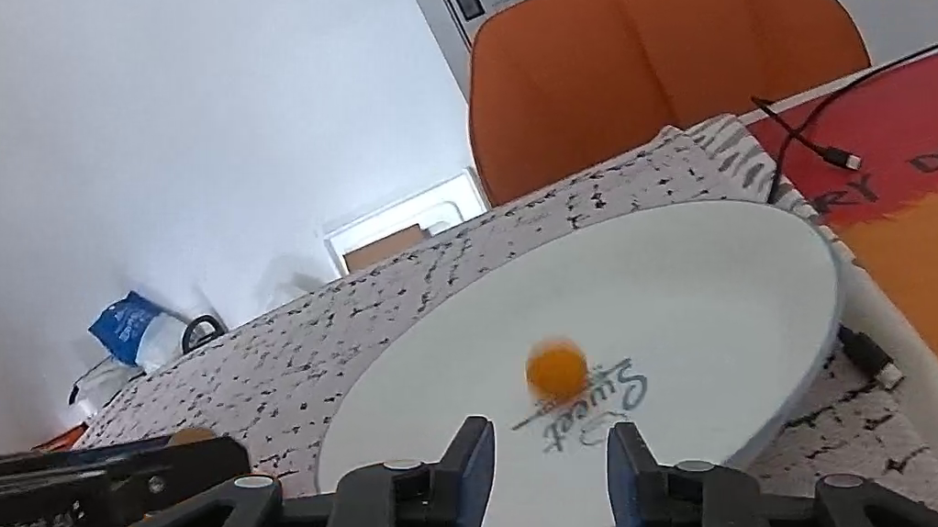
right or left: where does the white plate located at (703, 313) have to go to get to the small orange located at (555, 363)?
left
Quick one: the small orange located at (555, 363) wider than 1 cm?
yep
